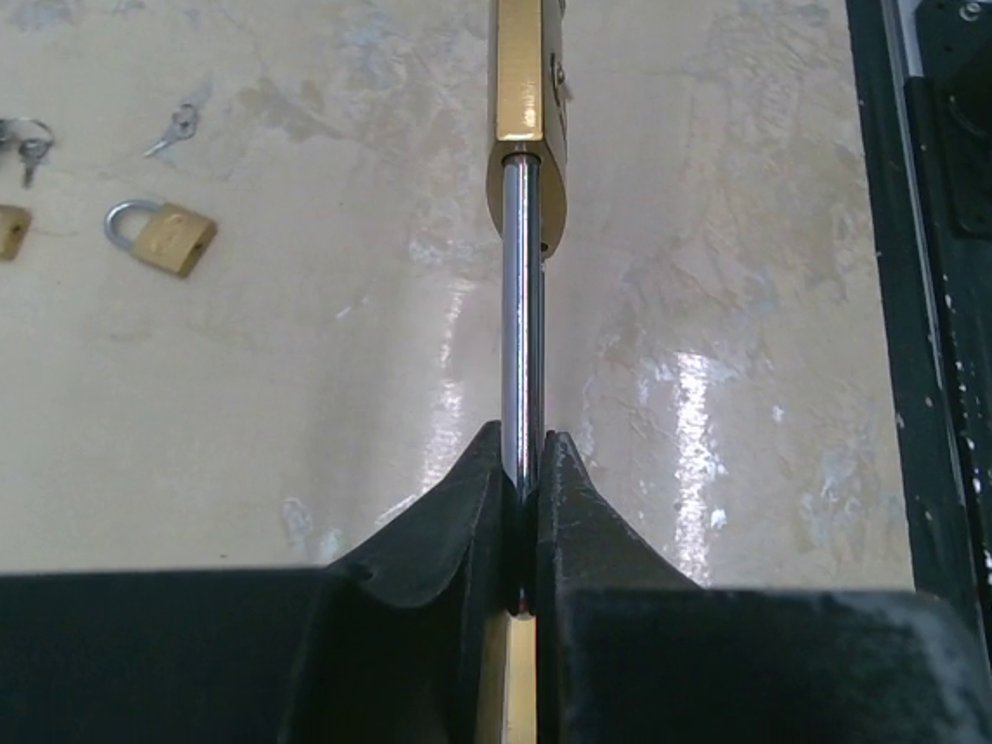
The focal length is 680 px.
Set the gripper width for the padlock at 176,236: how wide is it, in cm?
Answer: 3.7 centimetres.
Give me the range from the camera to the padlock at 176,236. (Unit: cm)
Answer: 38.0 centimetres.
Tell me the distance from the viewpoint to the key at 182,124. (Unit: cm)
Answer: 41.8 centimetres.
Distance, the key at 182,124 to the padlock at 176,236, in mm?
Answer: 87 millimetres.
